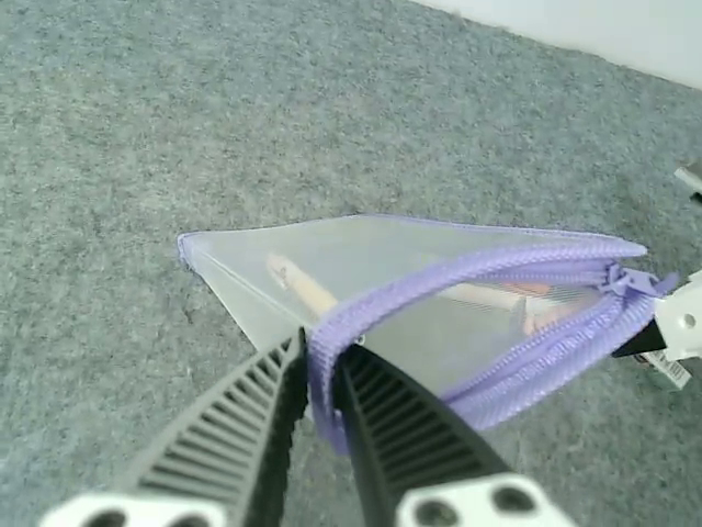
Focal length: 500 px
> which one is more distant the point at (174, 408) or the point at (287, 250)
The point at (287, 250)
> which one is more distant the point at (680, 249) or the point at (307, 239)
The point at (680, 249)
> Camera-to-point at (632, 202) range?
About 36.0 cm
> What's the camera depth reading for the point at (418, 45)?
About 33.4 cm
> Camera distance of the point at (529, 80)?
About 35.6 cm
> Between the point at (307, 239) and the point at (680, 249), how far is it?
About 27.9 cm
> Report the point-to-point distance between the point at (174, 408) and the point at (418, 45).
About 26.8 cm
